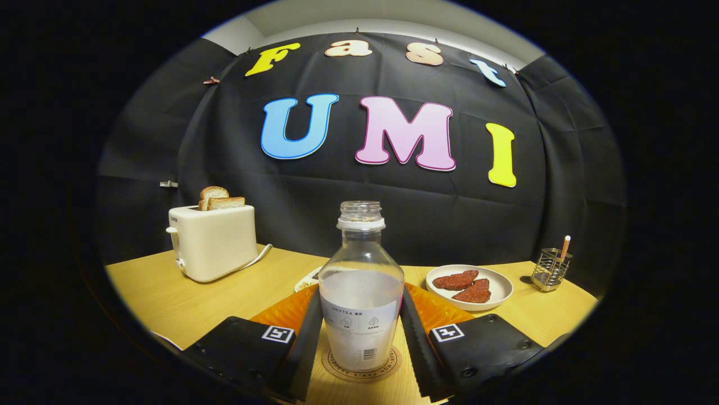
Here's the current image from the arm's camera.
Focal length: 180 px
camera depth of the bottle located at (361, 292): 10.1 cm
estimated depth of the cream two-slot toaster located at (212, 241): 26.7 cm
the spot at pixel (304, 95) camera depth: 57.7 cm
